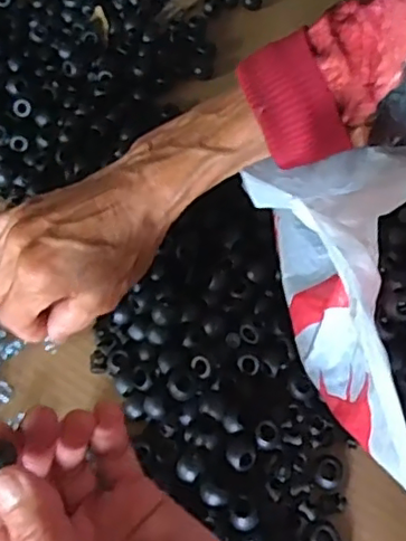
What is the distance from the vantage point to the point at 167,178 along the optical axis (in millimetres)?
325

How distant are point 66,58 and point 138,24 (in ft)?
0.21

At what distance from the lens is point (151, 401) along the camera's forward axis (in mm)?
354

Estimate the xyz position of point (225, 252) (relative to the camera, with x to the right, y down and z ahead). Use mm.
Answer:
(13, -12, 382)

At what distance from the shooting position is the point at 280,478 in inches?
13.70

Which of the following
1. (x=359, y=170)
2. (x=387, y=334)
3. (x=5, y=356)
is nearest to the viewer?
(x=387, y=334)

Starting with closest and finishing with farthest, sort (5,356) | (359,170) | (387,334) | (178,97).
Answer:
(387,334) → (359,170) → (5,356) → (178,97)

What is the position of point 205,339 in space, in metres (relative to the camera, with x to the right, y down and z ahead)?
(0.001, 0.036, 0.362)

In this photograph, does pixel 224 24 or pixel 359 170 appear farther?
pixel 224 24

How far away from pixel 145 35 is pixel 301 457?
12.52 inches

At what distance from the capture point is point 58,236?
0.32 metres

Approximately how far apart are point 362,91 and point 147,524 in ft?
0.71

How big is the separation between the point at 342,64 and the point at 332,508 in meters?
0.22

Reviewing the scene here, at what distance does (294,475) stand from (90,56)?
314 mm

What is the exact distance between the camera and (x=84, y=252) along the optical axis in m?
0.32

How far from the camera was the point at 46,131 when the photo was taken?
1.407ft

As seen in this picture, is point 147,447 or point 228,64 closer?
point 147,447

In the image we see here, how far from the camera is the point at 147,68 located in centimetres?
46.5

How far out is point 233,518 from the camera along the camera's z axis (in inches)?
13.03

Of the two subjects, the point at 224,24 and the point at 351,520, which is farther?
the point at 224,24

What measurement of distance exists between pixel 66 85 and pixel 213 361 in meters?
0.23

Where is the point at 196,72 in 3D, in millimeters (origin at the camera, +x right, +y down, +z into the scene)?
(-5, -151, 473)

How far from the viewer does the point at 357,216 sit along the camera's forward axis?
0.940 ft
